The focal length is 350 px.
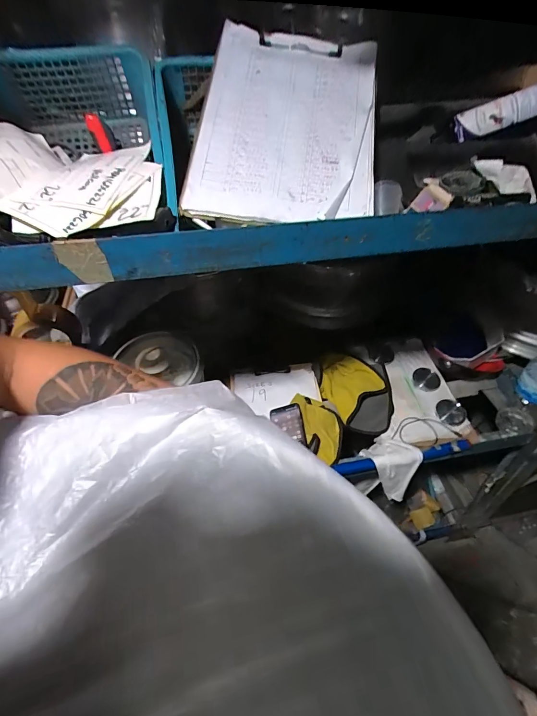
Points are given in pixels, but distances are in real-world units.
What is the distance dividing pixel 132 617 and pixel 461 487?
1.54 metres

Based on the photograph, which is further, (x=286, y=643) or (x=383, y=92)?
(x=383, y=92)

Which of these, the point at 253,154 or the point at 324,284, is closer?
the point at 253,154

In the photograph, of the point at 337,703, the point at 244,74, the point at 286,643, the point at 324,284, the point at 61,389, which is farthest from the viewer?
the point at 324,284

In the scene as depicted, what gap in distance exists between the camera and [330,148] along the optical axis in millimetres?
432

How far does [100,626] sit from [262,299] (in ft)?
2.97

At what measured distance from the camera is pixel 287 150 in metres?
0.43

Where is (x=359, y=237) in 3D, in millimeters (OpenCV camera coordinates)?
(104, -137, 400)

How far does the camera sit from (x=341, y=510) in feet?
0.95

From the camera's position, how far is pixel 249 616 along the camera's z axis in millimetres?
253

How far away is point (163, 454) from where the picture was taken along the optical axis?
33.3cm

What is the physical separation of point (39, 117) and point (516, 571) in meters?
1.83

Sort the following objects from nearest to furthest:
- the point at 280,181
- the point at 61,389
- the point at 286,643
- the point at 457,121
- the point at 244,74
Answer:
the point at 286,643
the point at 61,389
the point at 280,181
the point at 244,74
the point at 457,121

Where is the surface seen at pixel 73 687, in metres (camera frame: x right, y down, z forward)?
(-0.130, 0.220, 0.234)

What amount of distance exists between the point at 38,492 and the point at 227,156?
0.41m

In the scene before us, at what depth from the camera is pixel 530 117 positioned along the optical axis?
507mm

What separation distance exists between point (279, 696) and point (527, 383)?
2.690 feet

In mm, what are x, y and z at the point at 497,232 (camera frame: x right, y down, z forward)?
(281, -154, 429)

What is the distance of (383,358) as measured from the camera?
1.00 metres

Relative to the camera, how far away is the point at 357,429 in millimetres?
880

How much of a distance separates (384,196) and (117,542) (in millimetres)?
473

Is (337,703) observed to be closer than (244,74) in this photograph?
Yes

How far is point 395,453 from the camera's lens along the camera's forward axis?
2.565 ft
